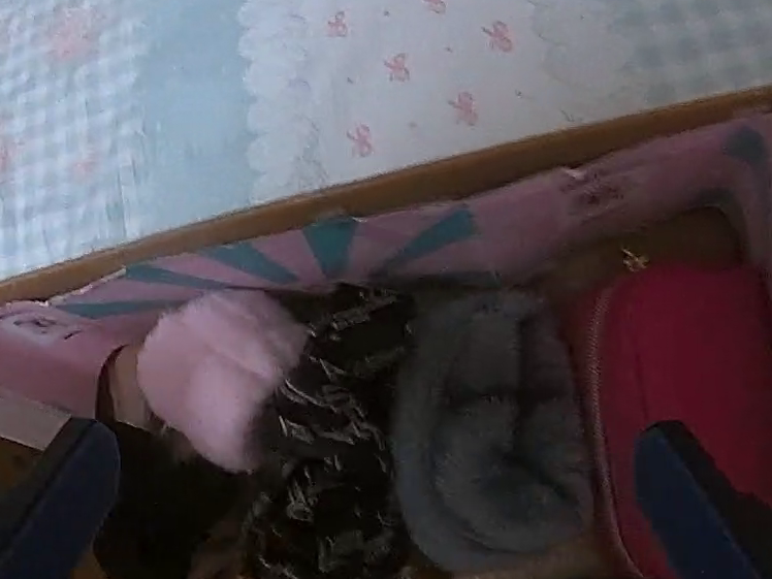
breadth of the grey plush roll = 2.2 in.
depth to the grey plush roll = 6.8 in.
